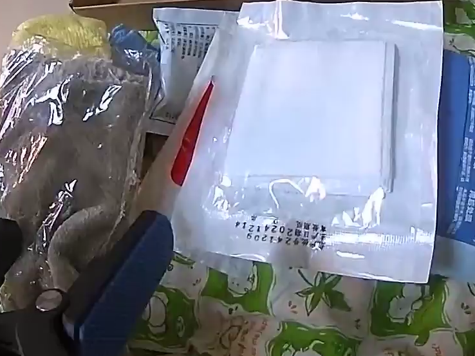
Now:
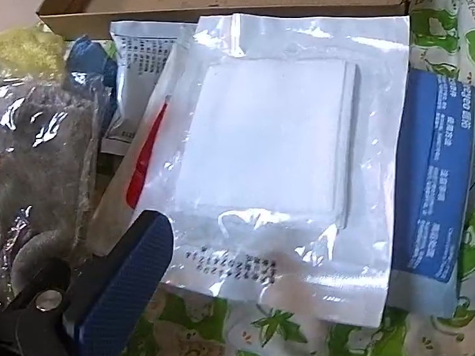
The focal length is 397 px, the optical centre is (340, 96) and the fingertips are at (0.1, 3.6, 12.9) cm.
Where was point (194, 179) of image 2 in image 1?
[243, 154]
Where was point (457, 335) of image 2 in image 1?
out of view
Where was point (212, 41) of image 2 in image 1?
[256, 25]
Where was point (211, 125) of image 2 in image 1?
[258, 102]
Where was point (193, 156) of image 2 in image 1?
[241, 132]
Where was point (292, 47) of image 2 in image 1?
[333, 30]
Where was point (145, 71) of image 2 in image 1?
[188, 55]
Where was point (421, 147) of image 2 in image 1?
[457, 122]
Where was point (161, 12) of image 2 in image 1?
[200, 1]
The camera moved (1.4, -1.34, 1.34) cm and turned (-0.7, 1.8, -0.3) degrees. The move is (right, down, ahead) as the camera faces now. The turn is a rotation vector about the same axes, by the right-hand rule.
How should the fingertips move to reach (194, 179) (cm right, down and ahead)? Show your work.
In image 1: (243, 154)
Lens distortion: too large to triangulate
Depth by eye: about 16.6 cm
Right of the camera: about -6.5 cm
Down from the camera: about 3.7 cm
From the fingertips = (right, down, depth) - fingertips = (-6.5, 3.7, 16.6) - (0.1, 3.6, 12.9) = (-6.6, 0.1, 3.7) cm
Between the fingers? no
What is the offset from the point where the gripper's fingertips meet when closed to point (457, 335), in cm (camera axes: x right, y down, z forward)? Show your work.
In image 1: out of view, so can't triangulate
Depth by eye: about 15.3 cm
Right of the camera: about 5.4 cm
Down from the camera: about 11.0 cm
From the fingertips = (right, down, depth) - fingertips = (5.4, 11.0, 15.3) - (0.1, 3.6, 12.9) = (5.3, 7.4, 2.4) cm
Between the fingers? no
